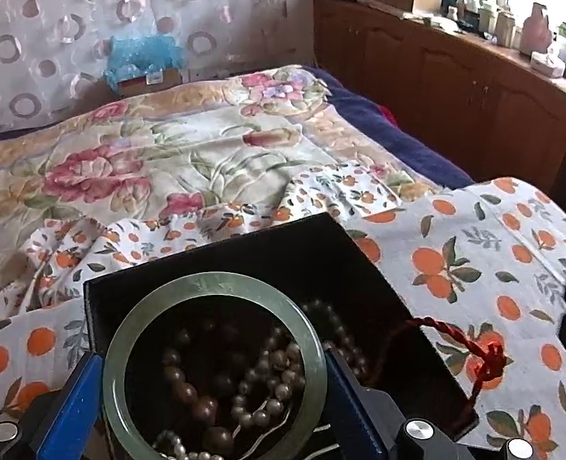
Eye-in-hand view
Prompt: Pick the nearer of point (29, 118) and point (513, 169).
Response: Point (513, 169)

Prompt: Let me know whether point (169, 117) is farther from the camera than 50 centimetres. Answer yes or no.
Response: Yes

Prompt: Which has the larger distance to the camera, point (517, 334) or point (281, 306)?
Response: Point (517, 334)

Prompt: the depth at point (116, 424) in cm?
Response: 9.8 centimetres

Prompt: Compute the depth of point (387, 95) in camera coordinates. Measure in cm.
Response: 169.2 centimetres

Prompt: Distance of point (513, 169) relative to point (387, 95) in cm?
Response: 73.2 centimetres

